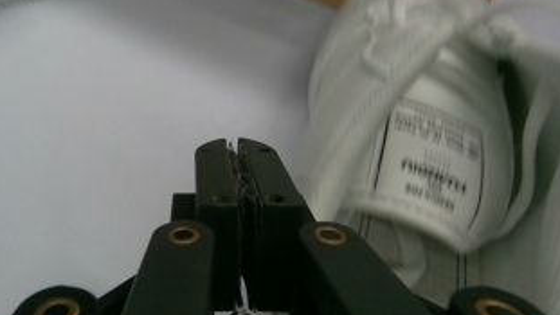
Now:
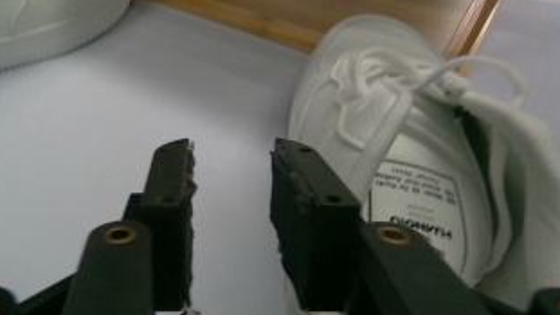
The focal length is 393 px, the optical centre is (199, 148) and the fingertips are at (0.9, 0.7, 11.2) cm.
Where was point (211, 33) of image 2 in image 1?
out of view
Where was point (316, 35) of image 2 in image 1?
out of view
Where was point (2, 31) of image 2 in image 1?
out of view
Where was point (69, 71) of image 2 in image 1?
[47, 15]
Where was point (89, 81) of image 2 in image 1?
[71, 28]
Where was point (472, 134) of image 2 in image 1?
[511, 91]
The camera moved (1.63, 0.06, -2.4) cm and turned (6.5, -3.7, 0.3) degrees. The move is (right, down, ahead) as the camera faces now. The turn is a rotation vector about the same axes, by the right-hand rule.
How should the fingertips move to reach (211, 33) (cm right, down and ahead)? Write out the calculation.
In image 1: out of view, so can't triangulate
Depth by eye: about 35.6 cm
Right of the camera = (x - centre x) * depth / focal length = (211 - 199) * 35.6 / 393 = 1.1 cm
Down from the camera = (y - centre y) * depth / focal length = (33 - 148) * 35.6 / 393 = -10.4 cm
Offset = (right, down, depth) - fingertips = (1.1, -10.4, 35.6) - (0.9, 0.7, 11.2) = (0.2, -11.1, 24.4) cm
Between the fingers? no
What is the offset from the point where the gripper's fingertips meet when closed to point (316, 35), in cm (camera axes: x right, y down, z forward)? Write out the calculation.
In image 1: out of view, so can't triangulate
Depth by eye: about 33.3 cm
Right of the camera: about 10.0 cm
Down from the camera: about -9.7 cm
Offset = (right, down, depth) - fingertips = (10.0, -9.7, 33.3) - (0.9, 0.7, 11.2) = (9.1, -10.4, 22.1) cm
Between the fingers? no
